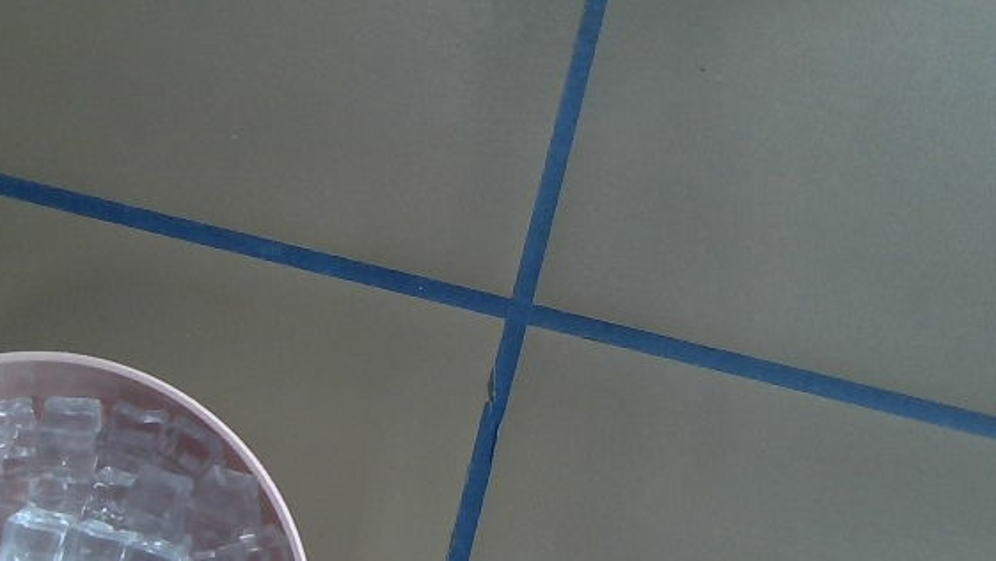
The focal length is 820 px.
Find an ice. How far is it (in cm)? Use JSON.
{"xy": [34, 533], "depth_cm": 32.6}
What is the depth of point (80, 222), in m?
0.393
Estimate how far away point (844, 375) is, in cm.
38.5
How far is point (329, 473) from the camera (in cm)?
38.3
